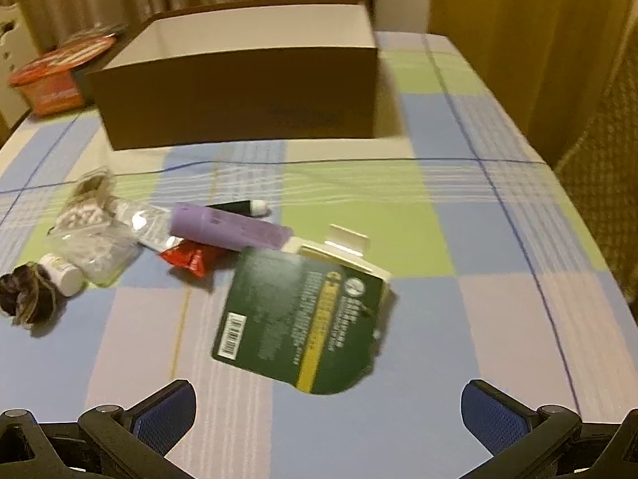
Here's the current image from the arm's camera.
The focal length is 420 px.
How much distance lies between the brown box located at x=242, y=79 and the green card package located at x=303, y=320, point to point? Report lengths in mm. Approximately 280 mm.
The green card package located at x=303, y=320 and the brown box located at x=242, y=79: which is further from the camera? It would be the brown box.
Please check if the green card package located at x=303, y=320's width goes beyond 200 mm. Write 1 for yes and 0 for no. 0
